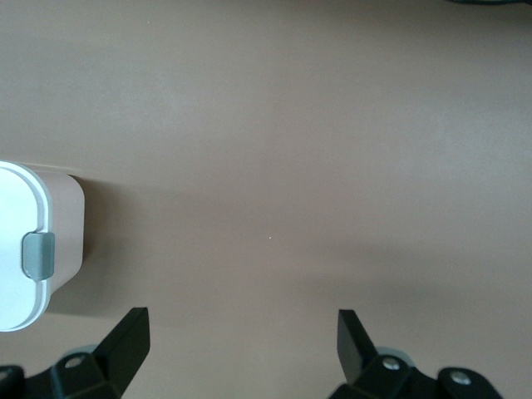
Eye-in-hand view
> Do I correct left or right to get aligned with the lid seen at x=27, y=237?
Left.
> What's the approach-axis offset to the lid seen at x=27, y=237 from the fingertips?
25.9 centimetres.
